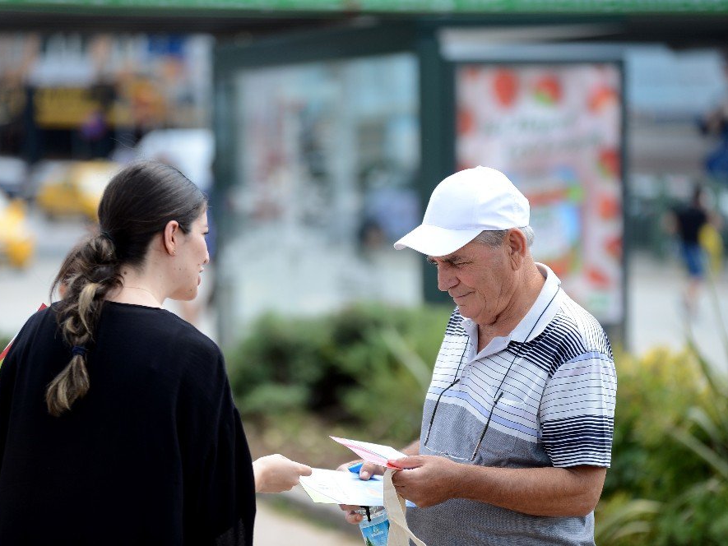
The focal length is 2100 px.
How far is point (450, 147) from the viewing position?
1467 centimetres

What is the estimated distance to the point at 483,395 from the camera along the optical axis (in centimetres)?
475

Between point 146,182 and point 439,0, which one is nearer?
point 146,182

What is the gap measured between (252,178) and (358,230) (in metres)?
1.30

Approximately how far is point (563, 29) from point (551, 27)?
27.3 inches

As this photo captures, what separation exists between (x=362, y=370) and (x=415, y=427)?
2.12 meters

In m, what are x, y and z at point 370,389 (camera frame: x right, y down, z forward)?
(0.04, 0.70, 12.72)

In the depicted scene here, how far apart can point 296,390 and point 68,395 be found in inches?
385

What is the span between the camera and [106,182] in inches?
186

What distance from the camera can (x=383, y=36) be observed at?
14993 mm

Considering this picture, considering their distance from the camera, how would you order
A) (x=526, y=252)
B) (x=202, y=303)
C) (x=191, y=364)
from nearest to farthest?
1. (x=191, y=364)
2. (x=526, y=252)
3. (x=202, y=303)

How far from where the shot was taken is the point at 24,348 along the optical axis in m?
4.28

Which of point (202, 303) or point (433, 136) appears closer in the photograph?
point (433, 136)

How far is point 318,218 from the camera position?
58.9ft

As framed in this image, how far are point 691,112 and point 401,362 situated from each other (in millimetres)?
35642

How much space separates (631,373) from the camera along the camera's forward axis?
10.1 meters

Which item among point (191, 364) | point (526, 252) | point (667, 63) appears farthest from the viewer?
point (667, 63)

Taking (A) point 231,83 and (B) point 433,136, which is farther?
(A) point 231,83

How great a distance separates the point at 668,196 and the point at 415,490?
1298 inches

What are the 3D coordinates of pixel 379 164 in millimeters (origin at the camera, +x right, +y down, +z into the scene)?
(131, -914, 17625)

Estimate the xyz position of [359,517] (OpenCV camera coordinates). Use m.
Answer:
(-0.01, 0.61, 5.23)

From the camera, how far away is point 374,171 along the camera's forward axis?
17.7 m

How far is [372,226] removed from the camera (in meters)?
17.2
